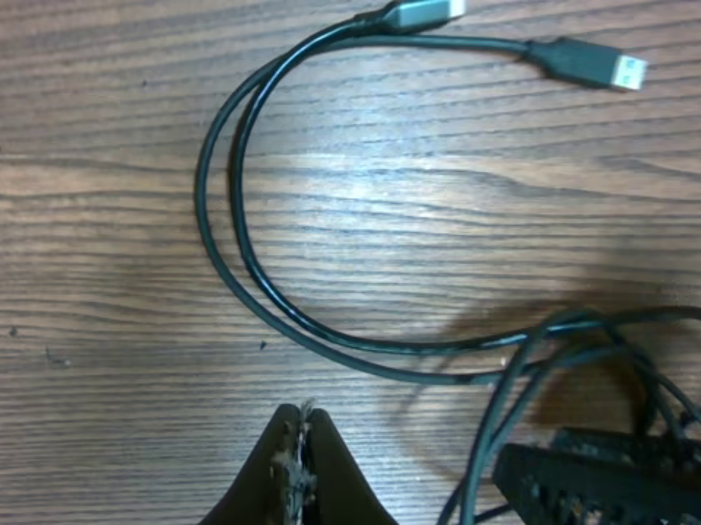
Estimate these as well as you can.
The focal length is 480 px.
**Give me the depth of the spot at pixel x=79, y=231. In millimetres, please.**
168mm

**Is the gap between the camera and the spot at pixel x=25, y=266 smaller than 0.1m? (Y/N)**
N

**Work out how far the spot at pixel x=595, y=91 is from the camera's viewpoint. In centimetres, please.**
19.7cm

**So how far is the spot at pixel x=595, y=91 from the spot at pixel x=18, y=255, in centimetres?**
23.2cm

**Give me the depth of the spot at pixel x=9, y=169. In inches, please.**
6.3in

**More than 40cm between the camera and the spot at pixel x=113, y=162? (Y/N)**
N

